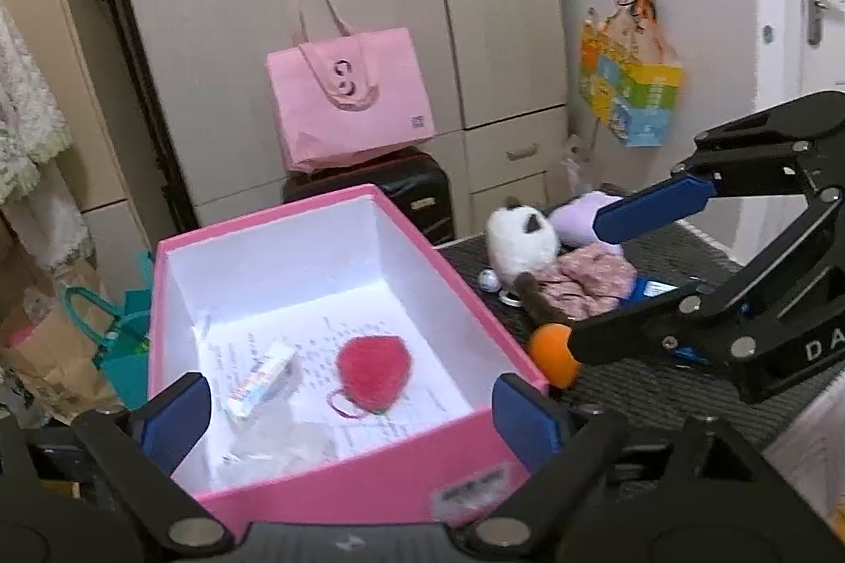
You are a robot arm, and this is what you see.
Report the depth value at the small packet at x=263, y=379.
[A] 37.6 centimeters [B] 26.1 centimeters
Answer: [A] 37.6 centimeters
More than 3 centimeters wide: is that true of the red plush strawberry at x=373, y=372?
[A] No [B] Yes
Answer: [B] Yes
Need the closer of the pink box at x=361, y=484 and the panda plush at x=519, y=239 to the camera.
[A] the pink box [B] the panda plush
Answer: [A] the pink box
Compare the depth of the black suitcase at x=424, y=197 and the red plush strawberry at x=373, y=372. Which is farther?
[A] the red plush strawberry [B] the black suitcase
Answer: [B] the black suitcase
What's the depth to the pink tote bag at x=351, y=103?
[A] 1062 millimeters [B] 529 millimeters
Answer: [A] 1062 millimeters
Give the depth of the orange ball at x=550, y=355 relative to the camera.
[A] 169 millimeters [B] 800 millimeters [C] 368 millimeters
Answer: [C] 368 millimeters
